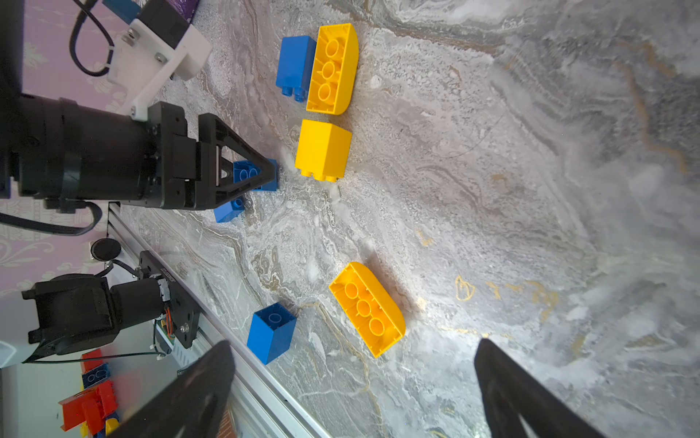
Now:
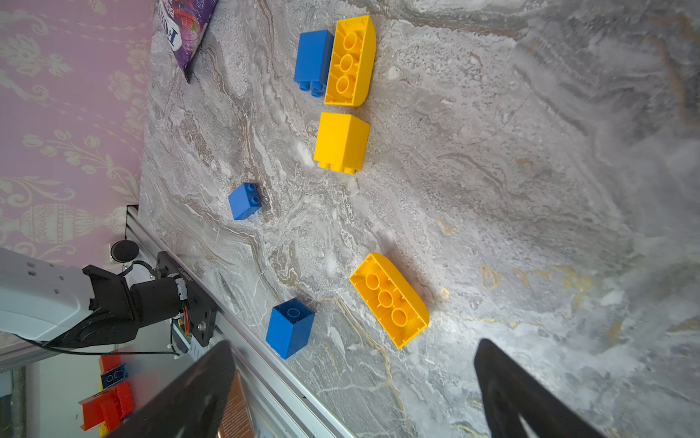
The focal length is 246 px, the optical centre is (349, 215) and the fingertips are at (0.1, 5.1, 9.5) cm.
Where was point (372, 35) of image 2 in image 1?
[354, 44]
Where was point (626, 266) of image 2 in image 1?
[590, 283]
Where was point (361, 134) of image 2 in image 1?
[342, 144]
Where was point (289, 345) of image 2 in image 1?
[270, 350]
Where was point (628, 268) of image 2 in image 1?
[592, 285]
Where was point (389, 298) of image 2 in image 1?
[367, 307]
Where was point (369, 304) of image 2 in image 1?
[347, 312]
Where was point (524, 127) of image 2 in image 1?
[500, 144]
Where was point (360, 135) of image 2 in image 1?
[340, 145]
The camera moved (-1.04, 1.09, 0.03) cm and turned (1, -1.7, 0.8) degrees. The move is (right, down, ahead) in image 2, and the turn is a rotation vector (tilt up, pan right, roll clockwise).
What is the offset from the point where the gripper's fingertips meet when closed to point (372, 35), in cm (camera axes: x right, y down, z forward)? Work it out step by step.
Same point in image 1: (354, 44)
Lens distortion: small, but non-square pixels can throw off triangulation
Depth by eye ≈ 20.2 cm
Right of the camera ≈ 1.9 cm
Down from the camera ≈ -13.7 cm
Offset = (right, down, depth) - fingertips = (1.9, -13.7, 20.2) - (0.1, 5.1, 9.5) = (1.8, -18.8, 10.7) cm
Would the fingertips close on that exact spot? no
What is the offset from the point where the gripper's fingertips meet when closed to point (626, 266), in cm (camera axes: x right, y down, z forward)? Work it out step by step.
Same point in image 1: (590, 283)
Lens distortion: small
Without the rotation = (590, 283) rotated by (-1, 1.7, -0.8) degrees = (607, 286)
Disparity in y = 286 - 266 = 20 px
Pixels from centre = 286 - 215 = 71 px
Depth = (focal length × move down - pixels from centre × move ahead) / disparity = (246 × 1.09 - 71 × 0.03) / 20 = (268.14 - 2.13) / 20 = 266.01 / 20 = 13.3 cm
Right of the camera ≈ 15.0 cm
Down from the camera ≈ 2.6 cm
Offset = (right, down, depth) - fingertips = (15.0, 2.6, 13.3) - (0.1, 5.1, 9.5) = (14.9, -2.5, 3.8) cm
Would the fingertips close on that exact spot? no
